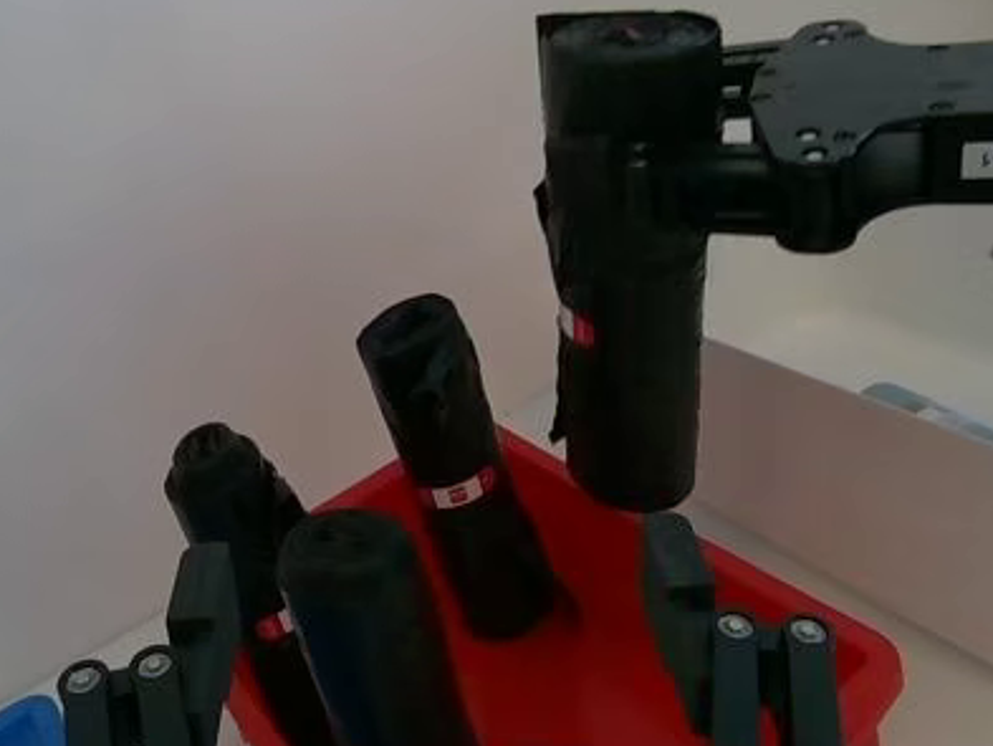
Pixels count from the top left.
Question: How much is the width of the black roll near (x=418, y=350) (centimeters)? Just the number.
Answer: 4

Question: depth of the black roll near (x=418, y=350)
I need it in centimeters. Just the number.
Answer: 39

